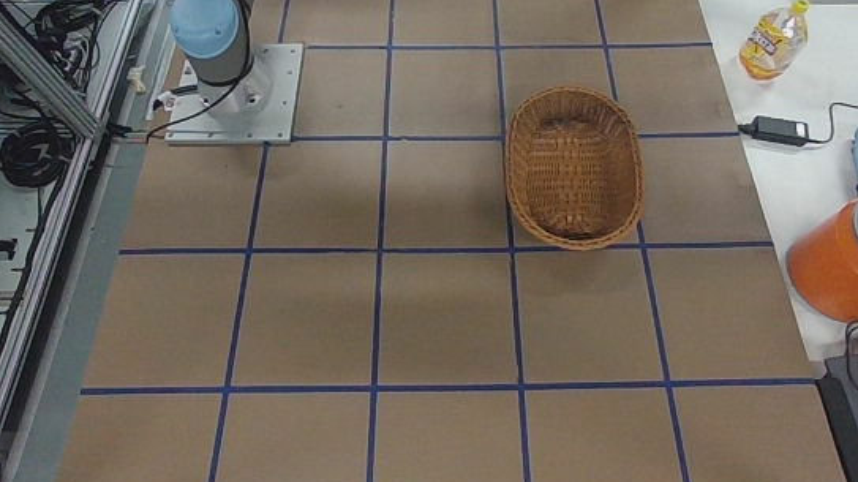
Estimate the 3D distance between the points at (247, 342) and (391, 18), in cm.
76.4
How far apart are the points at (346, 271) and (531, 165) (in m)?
0.402
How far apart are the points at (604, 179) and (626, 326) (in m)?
0.275
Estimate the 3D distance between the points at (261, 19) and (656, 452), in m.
1.166
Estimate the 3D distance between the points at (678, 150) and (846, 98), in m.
0.482
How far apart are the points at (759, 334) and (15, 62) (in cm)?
192.9
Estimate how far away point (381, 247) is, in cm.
106.3
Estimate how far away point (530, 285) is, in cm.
102.6
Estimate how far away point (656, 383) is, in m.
0.946
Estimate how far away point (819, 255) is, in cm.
100.5
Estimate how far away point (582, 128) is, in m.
1.168
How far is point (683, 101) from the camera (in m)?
1.221
